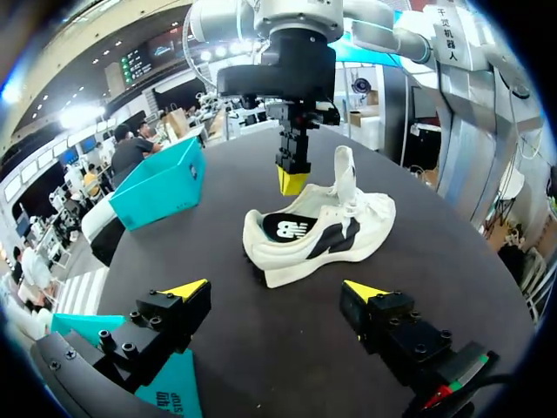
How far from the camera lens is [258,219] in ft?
0.84

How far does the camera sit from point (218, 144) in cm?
101.1

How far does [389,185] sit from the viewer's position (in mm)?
424

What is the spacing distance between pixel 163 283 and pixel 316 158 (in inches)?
23.32

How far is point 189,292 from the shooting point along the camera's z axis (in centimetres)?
7.9

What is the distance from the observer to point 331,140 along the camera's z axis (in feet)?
2.40

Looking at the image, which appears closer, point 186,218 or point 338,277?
point 338,277

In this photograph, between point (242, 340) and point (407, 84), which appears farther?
point (407, 84)

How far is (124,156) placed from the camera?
50.38 inches

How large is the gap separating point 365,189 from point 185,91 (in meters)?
6.73

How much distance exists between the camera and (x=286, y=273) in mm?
273

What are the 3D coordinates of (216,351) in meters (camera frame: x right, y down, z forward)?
(-0.090, 0.205, 0.206)

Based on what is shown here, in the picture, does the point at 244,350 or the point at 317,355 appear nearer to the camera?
the point at 317,355

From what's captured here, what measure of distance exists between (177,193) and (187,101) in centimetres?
634.2

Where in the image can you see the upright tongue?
(344,170)

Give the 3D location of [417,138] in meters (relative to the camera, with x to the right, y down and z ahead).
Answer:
(1.575, -0.836, 1.492)

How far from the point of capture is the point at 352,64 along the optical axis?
2.55 meters

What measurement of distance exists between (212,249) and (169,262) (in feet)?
0.38
